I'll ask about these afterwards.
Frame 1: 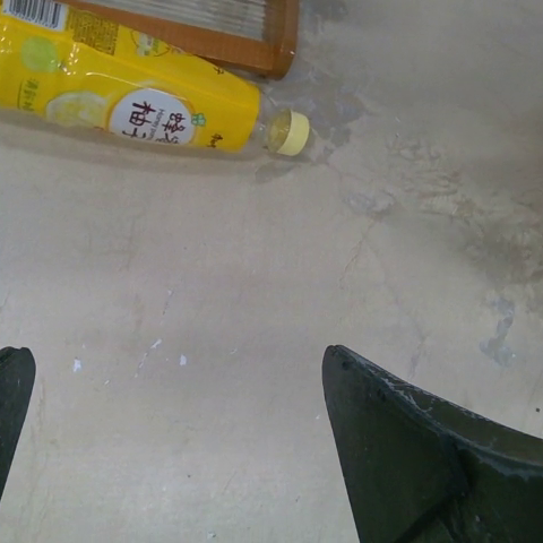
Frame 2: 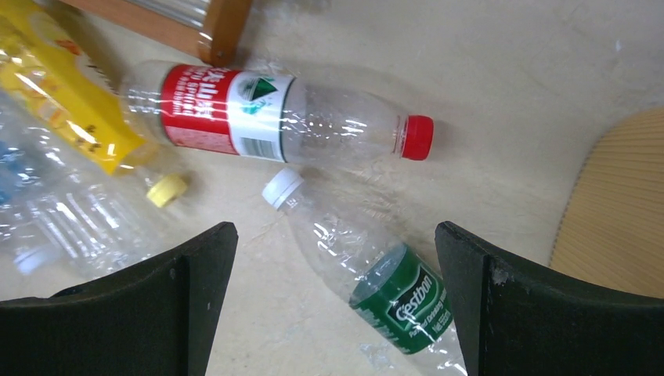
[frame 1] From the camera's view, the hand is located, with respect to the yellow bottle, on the right.
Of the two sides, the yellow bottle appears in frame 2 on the left.
